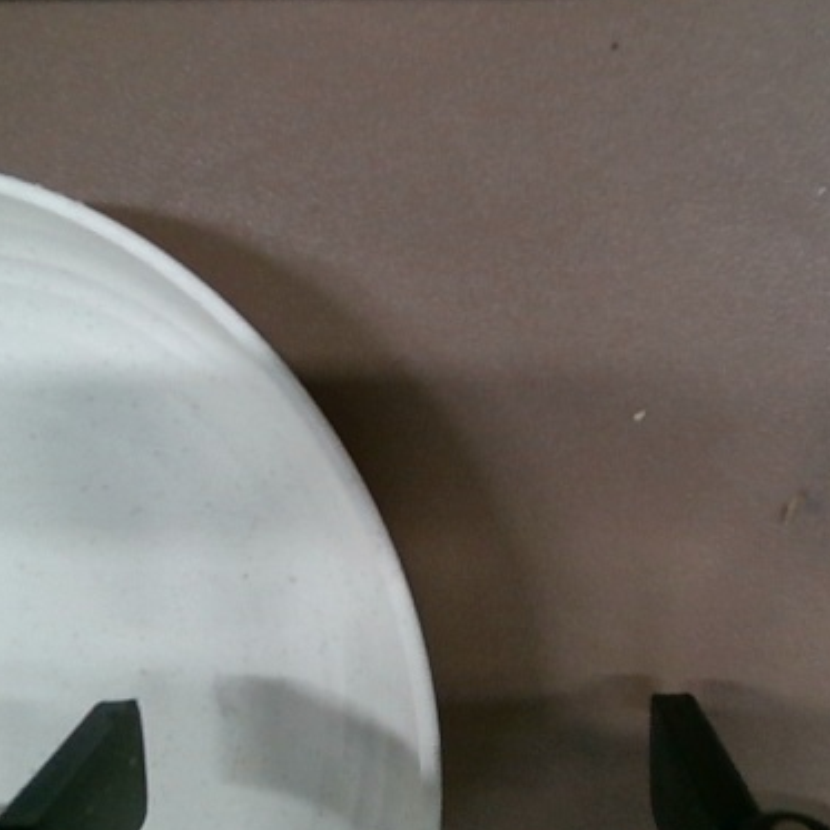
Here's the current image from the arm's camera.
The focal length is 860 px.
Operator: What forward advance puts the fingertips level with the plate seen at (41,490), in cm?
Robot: 1.3 centimetres
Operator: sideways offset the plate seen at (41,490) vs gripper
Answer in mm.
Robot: left 72 millimetres
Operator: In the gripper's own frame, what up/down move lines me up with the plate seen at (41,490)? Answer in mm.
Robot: up 40 millimetres
